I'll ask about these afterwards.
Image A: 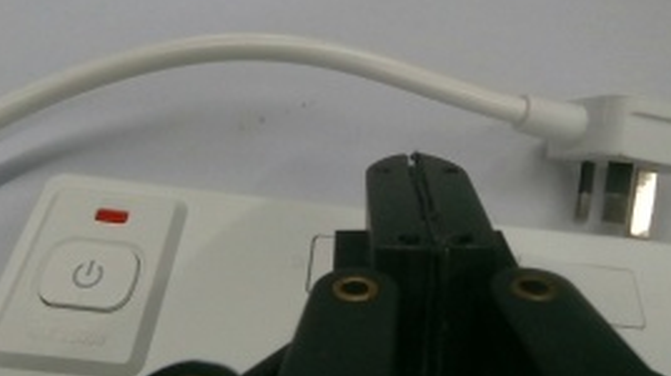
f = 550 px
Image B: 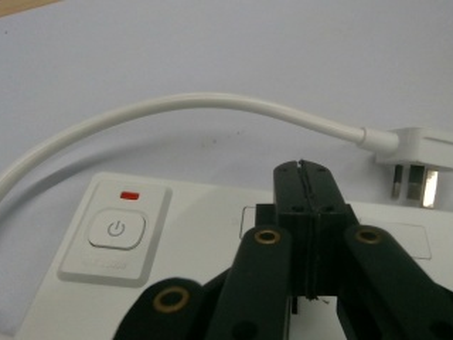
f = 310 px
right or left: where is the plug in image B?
right
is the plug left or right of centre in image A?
right
